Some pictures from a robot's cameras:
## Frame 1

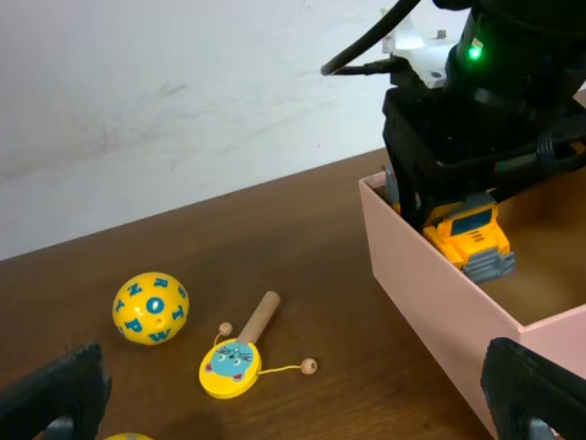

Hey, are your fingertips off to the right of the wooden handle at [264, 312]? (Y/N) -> Y
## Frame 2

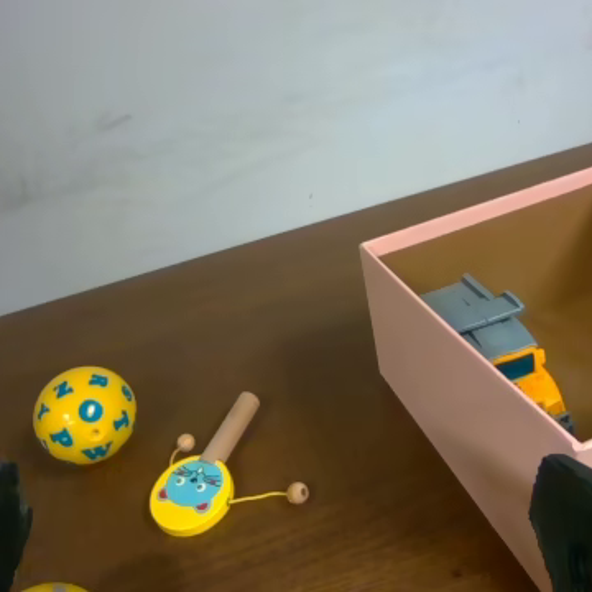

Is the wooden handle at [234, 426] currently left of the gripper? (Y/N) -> Y
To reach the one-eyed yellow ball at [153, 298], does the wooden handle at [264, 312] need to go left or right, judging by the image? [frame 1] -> Left
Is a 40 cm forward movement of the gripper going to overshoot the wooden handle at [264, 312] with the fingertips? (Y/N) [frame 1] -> Y
